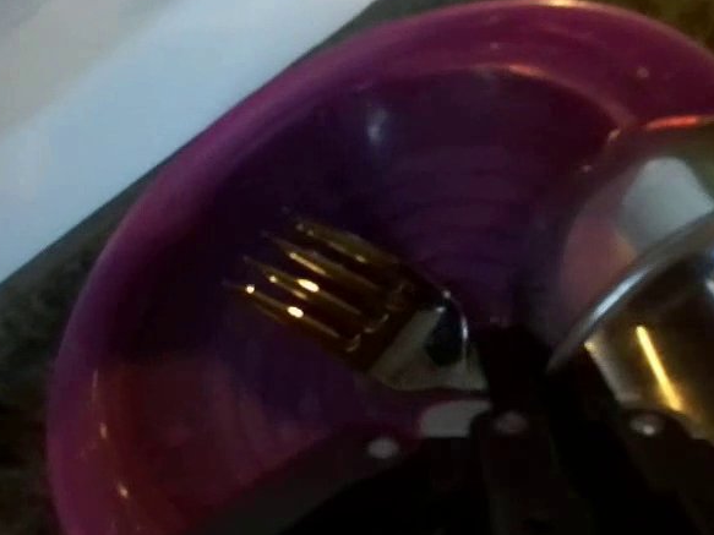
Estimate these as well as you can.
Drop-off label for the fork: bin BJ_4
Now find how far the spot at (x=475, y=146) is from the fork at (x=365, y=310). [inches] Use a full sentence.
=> The spot at (x=475, y=146) lies at a distance from the fork at (x=365, y=310) of about 1.8 inches.
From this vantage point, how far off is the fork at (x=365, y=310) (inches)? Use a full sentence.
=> From the look of it, the fork at (x=365, y=310) is 7.6 inches from the camera.
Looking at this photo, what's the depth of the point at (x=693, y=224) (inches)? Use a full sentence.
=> The z-distance from the camera to the point at (x=693, y=224) is 5.4 inches.
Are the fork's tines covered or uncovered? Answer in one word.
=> Uncovered
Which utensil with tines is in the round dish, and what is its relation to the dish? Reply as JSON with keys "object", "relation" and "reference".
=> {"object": "fork", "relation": "in", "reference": "round dish"}
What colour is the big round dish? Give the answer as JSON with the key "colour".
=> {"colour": "purple"}
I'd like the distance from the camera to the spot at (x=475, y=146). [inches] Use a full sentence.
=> Along the camera's viewing axis, the spot at (x=475, y=146) is 8.1 inches out.
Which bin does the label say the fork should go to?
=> Bin BJ_4
